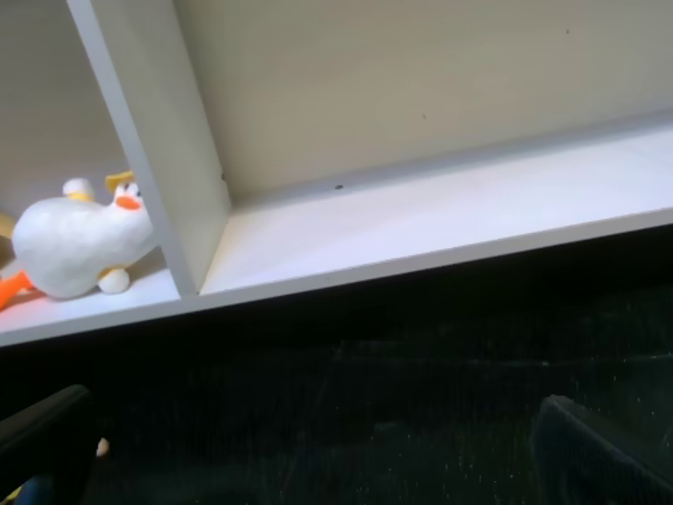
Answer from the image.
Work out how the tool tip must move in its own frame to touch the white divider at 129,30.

The fingertips will meet the white divider at 129,30 after a gripper-frame move of 12.2 centimetres to the left, 6.3 centimetres up and 24.5 centimetres forward.

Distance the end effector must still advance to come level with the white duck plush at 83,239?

22.3 centimetres.

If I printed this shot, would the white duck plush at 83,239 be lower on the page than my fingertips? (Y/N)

N.

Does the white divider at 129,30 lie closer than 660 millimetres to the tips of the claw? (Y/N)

Y.

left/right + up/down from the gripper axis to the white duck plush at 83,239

Go 17.4 centimetres to the left and 7.3 centimetres down.

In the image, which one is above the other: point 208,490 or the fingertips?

The fingertips appear above point 208,490 in the image.

